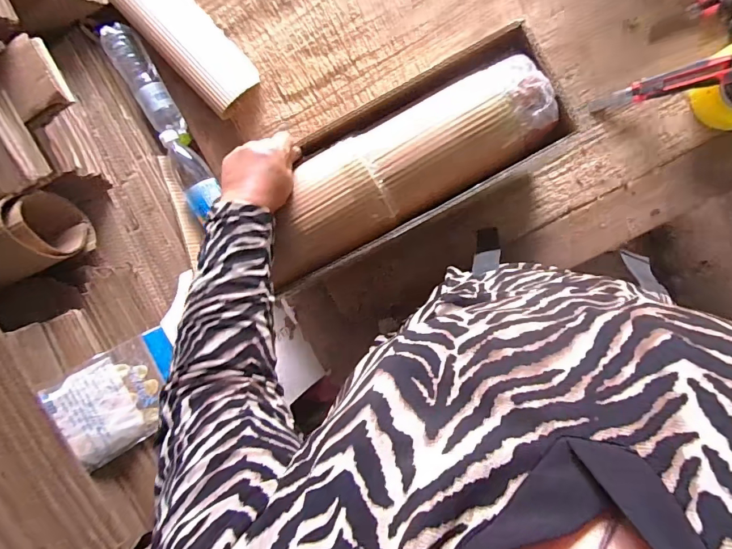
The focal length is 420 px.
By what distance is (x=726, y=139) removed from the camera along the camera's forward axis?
0.654 m

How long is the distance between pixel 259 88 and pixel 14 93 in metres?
0.344

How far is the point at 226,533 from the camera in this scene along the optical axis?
8.40 inches

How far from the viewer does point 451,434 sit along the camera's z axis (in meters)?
0.208

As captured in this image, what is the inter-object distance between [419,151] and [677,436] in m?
0.391

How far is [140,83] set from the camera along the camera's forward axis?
2.471 feet

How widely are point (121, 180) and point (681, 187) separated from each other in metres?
0.922

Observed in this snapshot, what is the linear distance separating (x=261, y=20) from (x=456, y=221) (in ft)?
1.581

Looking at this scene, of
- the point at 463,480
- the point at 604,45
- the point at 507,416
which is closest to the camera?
the point at 463,480

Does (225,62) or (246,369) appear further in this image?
(225,62)

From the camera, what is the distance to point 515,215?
2.344 ft

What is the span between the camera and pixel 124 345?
1.967ft

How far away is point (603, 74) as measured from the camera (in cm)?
66.5

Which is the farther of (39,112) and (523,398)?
(39,112)

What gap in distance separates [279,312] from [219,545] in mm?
623

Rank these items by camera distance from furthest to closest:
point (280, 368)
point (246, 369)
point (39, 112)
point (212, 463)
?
point (280, 368), point (39, 112), point (246, 369), point (212, 463)

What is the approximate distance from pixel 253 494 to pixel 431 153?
1.301 ft

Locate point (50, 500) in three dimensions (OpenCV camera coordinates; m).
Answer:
(-0.353, 0.253, 0.469)

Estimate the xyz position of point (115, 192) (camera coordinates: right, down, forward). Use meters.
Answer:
(-0.410, -0.134, 0.687)

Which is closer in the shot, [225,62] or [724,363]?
[724,363]

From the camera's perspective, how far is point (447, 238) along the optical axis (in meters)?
0.750

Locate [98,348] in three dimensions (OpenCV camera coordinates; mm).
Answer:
(-371, 103, 582)

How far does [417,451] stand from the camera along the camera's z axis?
208mm
